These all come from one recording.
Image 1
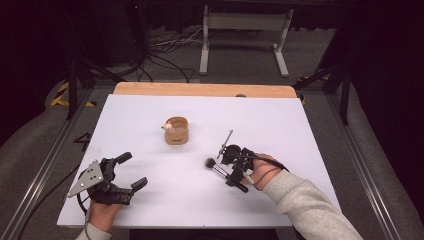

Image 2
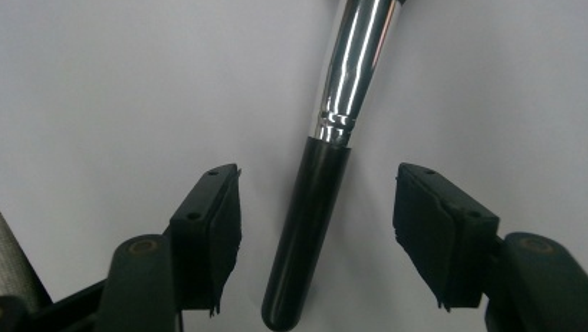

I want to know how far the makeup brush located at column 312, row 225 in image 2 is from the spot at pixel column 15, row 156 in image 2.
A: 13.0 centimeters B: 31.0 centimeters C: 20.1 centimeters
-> A
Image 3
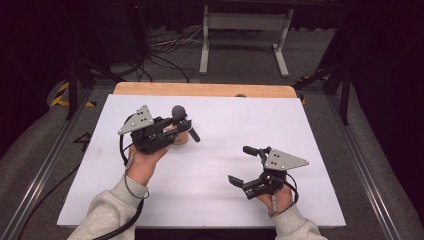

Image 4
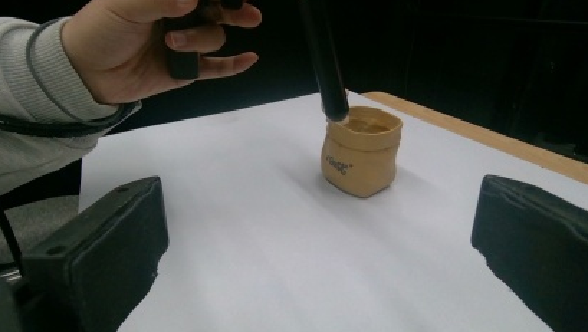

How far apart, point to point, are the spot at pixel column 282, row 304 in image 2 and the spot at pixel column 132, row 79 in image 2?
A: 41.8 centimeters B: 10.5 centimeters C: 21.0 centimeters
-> B
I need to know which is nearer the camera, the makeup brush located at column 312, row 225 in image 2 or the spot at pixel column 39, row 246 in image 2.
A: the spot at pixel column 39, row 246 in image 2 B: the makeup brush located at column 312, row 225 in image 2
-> B
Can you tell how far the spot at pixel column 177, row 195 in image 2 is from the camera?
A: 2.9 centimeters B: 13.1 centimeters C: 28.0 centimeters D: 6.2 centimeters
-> B
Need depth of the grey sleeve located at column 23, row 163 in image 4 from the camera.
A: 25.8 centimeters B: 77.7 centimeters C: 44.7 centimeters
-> A
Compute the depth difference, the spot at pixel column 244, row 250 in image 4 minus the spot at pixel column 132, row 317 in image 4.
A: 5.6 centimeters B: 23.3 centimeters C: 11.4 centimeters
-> A
